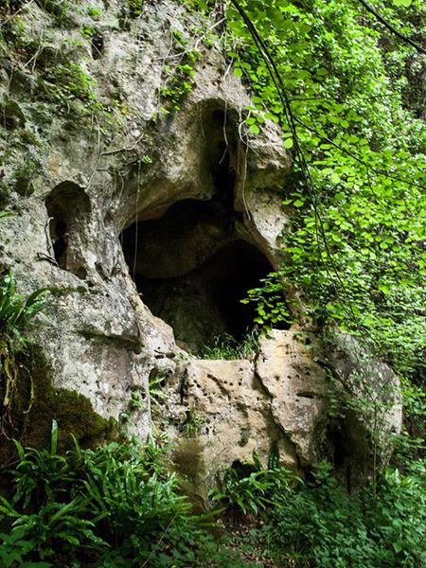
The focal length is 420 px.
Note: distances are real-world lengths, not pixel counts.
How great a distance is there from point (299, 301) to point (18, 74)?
183 inches

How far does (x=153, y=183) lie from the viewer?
6.05 meters

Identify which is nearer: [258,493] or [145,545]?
[145,545]

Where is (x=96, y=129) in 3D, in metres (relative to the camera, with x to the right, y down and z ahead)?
(-1.40, -1.85, 5.05)

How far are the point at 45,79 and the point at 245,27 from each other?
3079 millimetres

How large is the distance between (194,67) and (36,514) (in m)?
6.01

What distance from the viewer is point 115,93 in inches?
214

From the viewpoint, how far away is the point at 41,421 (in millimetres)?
3775

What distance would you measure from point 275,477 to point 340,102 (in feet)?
21.9

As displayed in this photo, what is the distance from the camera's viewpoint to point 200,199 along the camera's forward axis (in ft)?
24.0

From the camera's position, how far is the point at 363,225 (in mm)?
5418

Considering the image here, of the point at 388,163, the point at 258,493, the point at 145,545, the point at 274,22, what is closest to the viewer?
the point at 274,22

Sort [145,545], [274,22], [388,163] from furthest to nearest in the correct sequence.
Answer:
[388,163] → [145,545] → [274,22]

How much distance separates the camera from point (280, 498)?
201 inches

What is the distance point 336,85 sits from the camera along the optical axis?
7656 mm

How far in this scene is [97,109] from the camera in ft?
16.8

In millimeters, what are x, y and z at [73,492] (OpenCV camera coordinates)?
(-1170, 1749, 3535)

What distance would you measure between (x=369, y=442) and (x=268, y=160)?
4.52 metres

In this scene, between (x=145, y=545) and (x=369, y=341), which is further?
(x=369, y=341)

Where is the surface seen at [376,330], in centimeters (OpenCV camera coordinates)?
(224, 64, 579)

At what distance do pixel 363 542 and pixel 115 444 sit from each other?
278 centimetres

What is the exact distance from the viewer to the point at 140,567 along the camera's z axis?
10.7ft

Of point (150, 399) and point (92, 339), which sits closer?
point (92, 339)
